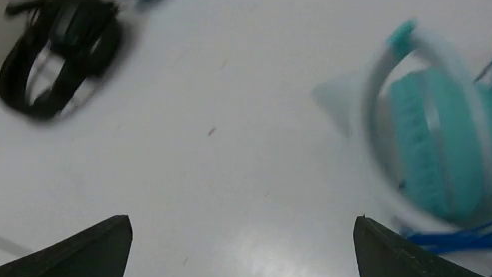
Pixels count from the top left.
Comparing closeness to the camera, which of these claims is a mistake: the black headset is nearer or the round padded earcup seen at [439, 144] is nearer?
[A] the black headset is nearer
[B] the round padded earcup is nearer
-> A
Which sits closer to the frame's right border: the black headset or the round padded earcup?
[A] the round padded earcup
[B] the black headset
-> A
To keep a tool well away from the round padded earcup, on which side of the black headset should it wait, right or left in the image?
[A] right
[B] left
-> B
